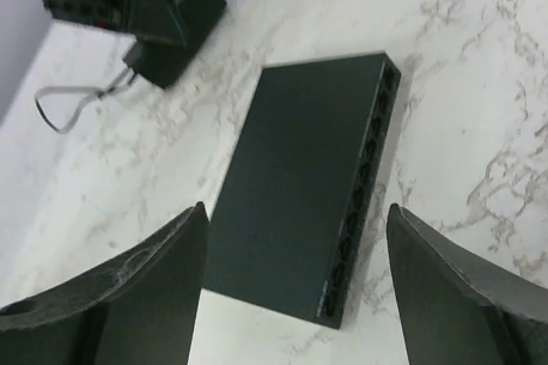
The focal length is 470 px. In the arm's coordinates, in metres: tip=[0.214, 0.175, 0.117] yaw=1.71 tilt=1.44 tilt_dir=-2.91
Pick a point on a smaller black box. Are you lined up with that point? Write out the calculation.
Smaller black box: at (292, 206)
Where the gripper would land, going straight down: (426, 293)
Error right in the picture: about -0.063 m
Error up in the picture: about 0.054 m
Picture right, in the arm's axes = (cos(yaw), sin(yaw)) = (cos(1.71), sin(1.71)) = (-0.139, 0.990)
Picture up, in the arm's axes = (-sin(yaw), cos(yaw)) = (-0.990, -0.139)
Move = error right * picture right + error up * picture up = -0.063 * (-0.139, 0.990) + 0.054 * (-0.990, -0.139) = (-0.045, -0.070) m
Goal = tip + move = (0.214, 0.175) + (-0.045, -0.070) = (0.169, 0.105) m
Distance to move = sqrt((-0.045)^2 + (-0.070)^2) = 0.083 m
Lined up (within 0.02 m)? 0.083 >= 0.02, so no
